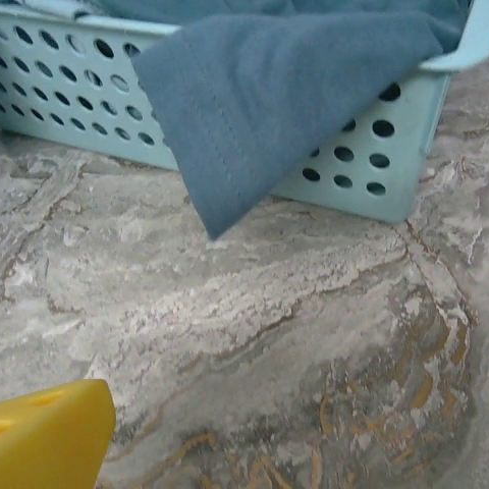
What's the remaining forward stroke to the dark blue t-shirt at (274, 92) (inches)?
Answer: 2.1 in
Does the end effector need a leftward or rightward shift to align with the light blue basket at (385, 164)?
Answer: right
